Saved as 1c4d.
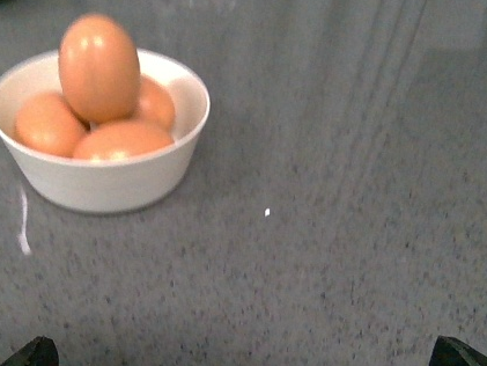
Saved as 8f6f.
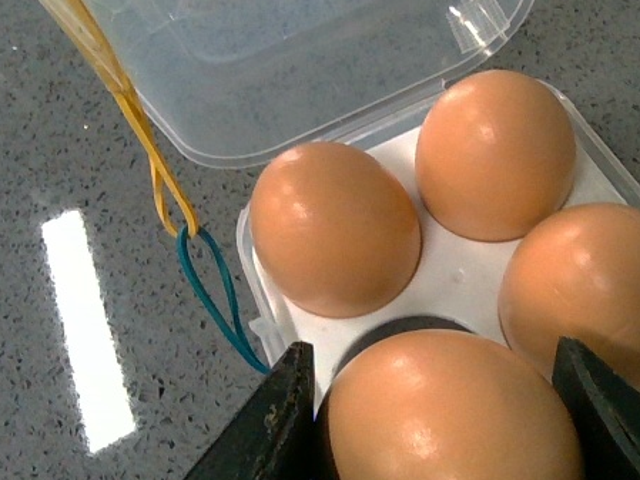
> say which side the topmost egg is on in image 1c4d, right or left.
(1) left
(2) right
(1) left
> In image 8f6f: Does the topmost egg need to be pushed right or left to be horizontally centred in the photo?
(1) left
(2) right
(1) left
